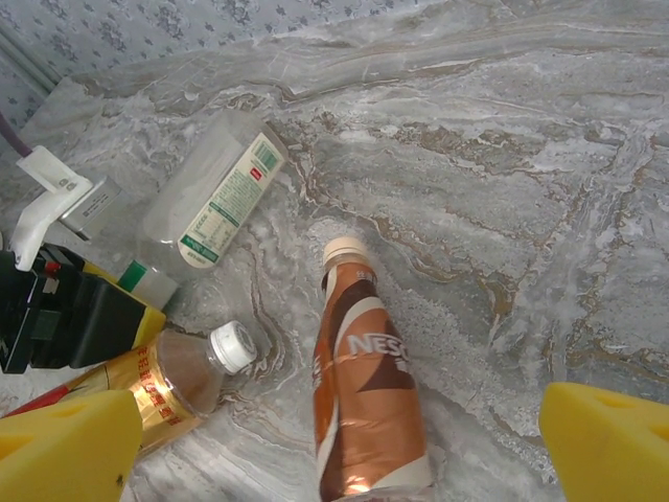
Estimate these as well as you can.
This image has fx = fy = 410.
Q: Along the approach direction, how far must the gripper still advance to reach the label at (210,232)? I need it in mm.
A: About 236 mm.
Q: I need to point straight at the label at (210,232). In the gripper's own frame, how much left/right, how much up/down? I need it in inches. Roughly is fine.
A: 4 in left, 2 in down.
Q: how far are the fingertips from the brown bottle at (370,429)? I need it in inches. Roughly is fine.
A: About 4 in.
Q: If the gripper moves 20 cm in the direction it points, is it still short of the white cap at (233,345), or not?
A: No.
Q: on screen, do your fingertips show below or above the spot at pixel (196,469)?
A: Above.
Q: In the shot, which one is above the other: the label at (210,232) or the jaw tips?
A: The label at (210,232).
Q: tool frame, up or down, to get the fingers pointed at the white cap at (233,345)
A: Down.
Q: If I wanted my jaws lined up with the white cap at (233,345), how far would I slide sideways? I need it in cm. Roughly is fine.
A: 6 cm left.
